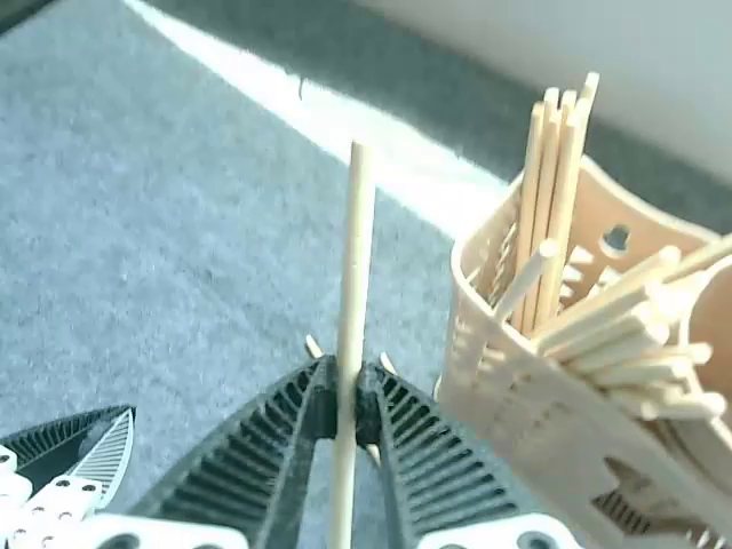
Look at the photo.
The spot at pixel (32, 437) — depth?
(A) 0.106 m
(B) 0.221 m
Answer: B
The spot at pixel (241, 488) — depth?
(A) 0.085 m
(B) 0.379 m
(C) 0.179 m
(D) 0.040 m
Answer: A
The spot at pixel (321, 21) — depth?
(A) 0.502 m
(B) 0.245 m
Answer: A
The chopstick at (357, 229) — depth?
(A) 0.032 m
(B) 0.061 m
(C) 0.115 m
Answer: C
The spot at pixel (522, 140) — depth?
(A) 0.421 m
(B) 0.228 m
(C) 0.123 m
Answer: A
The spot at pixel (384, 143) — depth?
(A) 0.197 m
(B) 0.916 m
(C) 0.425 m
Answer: C
